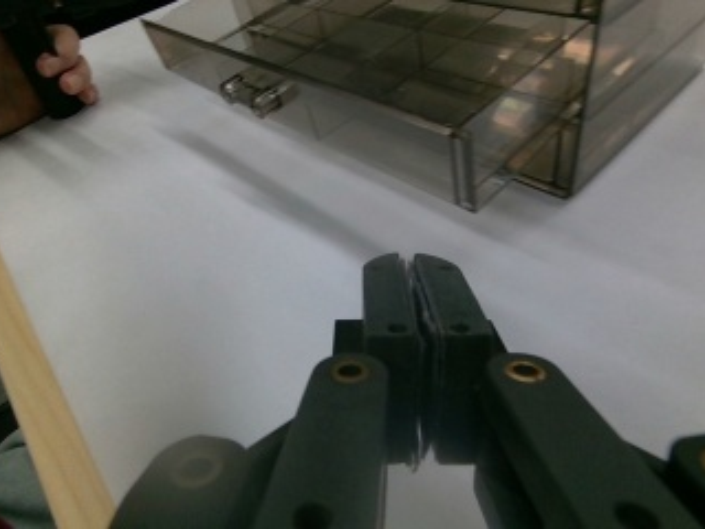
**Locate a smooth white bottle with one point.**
not visible

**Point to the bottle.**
can't see any bottle

**Which of pixel column 84, row 106 and pixel column 362, row 380 is at the front, depth-wise?**
pixel column 362, row 380

**Compared with pixel column 673, row 437, is pixel column 686, row 285 closer to the camera? (Y/N)**
N

